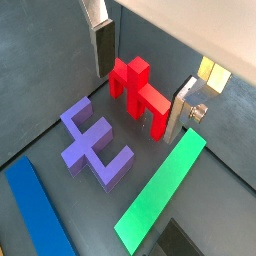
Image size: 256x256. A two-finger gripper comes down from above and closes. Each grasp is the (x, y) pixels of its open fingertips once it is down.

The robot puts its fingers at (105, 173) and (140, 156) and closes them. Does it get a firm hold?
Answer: No

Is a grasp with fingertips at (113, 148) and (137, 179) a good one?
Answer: Yes

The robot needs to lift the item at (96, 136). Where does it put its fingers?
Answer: [[87, 174], [114, 130]]

